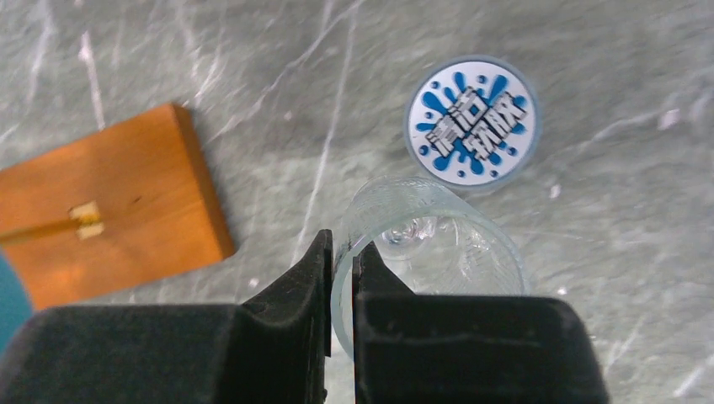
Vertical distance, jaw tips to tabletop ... 11 cm.
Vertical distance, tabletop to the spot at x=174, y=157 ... 2 cm.
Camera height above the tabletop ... 25 cm.
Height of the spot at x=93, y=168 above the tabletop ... 2 cm.
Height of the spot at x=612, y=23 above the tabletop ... 0 cm.
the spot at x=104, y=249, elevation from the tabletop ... 2 cm.
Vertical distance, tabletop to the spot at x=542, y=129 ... 0 cm.
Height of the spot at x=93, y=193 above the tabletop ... 2 cm.
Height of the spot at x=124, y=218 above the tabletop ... 2 cm.
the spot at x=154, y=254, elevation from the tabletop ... 2 cm.
